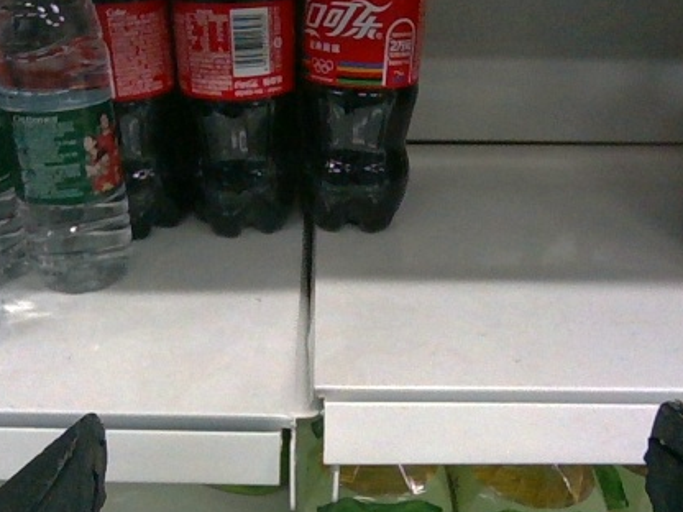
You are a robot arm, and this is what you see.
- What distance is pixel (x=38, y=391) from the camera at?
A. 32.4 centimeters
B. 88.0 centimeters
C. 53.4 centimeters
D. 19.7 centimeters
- A
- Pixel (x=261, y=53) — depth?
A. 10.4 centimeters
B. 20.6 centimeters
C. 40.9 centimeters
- C
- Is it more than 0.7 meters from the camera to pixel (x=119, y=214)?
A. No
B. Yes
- A
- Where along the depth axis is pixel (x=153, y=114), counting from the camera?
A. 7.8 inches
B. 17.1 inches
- B
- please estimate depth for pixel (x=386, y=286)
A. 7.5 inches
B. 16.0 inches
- B
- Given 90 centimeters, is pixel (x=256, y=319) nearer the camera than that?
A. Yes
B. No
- A
